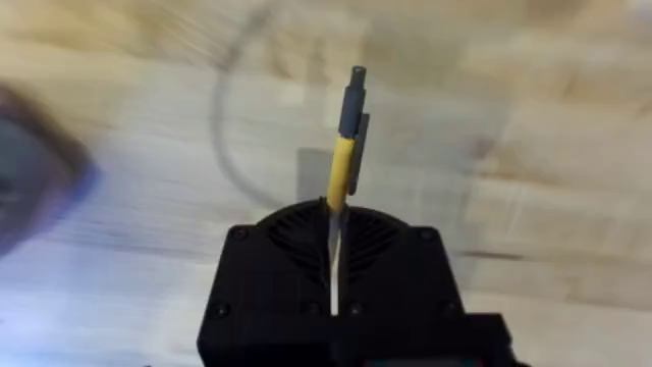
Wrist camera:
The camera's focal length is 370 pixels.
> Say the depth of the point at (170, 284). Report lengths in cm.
28.5
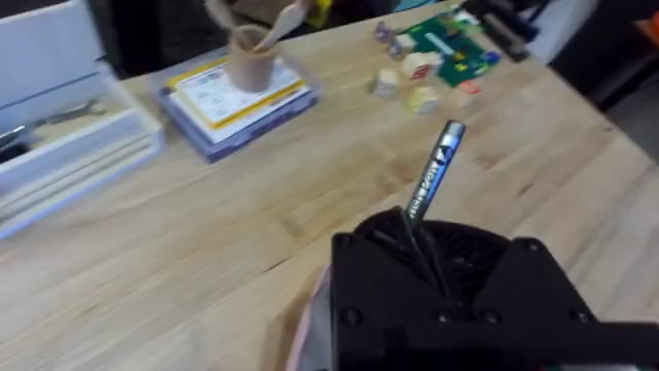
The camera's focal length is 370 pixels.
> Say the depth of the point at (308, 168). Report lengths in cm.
48.5
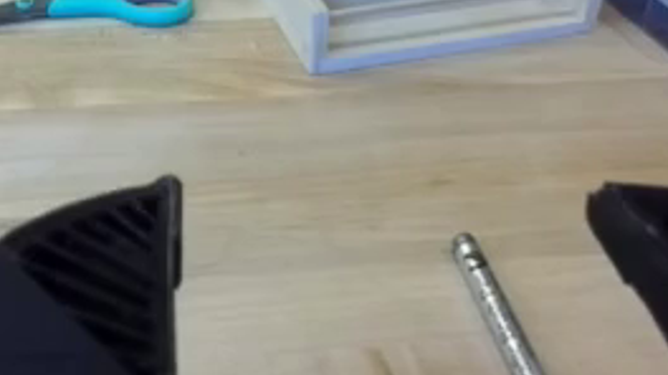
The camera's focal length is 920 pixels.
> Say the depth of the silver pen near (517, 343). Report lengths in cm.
38.8
